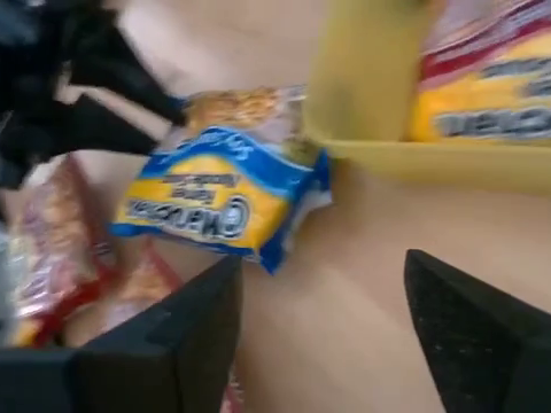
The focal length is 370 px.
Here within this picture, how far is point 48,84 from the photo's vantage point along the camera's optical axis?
0.730 feet

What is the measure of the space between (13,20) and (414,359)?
26.3cm

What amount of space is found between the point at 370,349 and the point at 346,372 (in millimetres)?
17

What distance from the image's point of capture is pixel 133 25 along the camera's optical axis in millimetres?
373

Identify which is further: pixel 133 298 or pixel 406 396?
pixel 133 298

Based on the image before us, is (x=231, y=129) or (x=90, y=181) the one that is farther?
(x=90, y=181)

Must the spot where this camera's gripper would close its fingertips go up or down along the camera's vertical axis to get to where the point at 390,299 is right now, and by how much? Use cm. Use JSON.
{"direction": "down", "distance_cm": 2.6}

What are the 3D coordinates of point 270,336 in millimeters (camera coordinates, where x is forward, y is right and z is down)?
(207, -3, 72)

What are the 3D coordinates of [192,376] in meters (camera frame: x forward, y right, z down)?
(0.064, -0.014, 0.029)

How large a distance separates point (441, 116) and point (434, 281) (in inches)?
4.12

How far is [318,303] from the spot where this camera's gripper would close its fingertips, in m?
0.095

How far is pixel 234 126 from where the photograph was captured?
22.6cm

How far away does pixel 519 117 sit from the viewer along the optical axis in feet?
0.462

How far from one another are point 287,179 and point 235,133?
52mm

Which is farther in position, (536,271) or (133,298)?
(133,298)

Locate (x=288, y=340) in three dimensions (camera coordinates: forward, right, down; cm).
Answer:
(20.1, 0.7, 7.2)

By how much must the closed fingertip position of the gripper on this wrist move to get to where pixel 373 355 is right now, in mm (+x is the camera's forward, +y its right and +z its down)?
(67, 32, 52)

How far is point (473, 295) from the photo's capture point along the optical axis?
0.241ft

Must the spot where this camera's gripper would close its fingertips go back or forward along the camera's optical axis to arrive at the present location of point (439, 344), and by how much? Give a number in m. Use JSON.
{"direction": "back", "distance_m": 0.024}

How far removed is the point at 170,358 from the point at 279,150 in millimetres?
155

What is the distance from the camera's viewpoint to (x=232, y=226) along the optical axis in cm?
19.7

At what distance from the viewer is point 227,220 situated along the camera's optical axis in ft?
0.657

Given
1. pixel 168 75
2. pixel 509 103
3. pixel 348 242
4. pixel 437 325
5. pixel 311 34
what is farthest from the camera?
pixel 168 75

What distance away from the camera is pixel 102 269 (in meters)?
0.275

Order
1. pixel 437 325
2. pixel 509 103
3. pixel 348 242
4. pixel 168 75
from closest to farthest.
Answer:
pixel 437 325, pixel 509 103, pixel 348 242, pixel 168 75

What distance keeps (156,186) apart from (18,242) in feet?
0.507

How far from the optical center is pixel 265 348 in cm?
20.7
